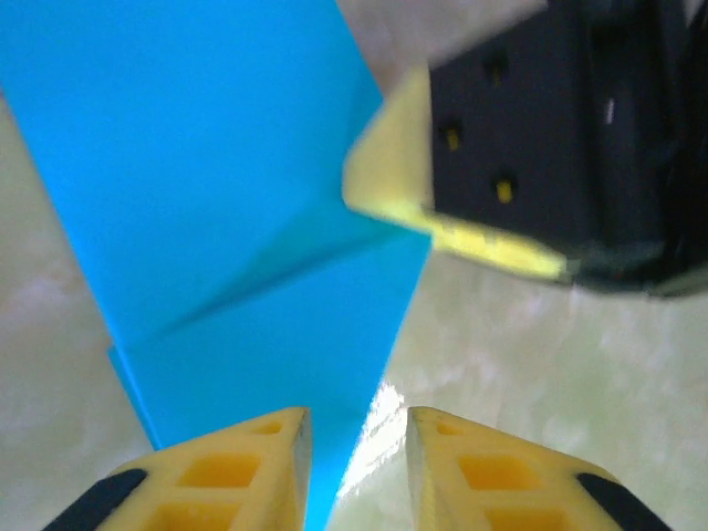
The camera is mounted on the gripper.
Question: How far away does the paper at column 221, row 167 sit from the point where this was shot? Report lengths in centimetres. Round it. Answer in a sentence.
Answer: From the viewpoint of this photo, the paper at column 221, row 167 is 13 cm away.

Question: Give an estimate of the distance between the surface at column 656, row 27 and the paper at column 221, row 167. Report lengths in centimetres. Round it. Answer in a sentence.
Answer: A straight line from the surface at column 656, row 27 to the paper at column 221, row 167 would be 11 cm long.

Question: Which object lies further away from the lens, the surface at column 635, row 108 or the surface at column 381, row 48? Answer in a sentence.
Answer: Of the surface at column 635, row 108 and the surface at column 381, row 48, the more distant from the viewpoint is the surface at column 381, row 48.

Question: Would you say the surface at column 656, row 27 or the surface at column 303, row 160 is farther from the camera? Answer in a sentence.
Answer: In this photo, of the surface at column 656, row 27 and the surface at column 303, row 160, the more distant one is the surface at column 303, row 160.

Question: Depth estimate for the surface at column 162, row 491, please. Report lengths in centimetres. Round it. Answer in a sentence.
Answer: Relative to the camera, the surface at column 162, row 491 sits at a depth of 6 cm.

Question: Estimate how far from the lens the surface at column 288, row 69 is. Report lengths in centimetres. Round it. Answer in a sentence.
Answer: The depth at the surface at column 288, row 69 is 14 cm.

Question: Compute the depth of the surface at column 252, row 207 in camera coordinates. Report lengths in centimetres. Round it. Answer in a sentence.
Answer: The z-distance from the camera to the surface at column 252, row 207 is 13 cm.

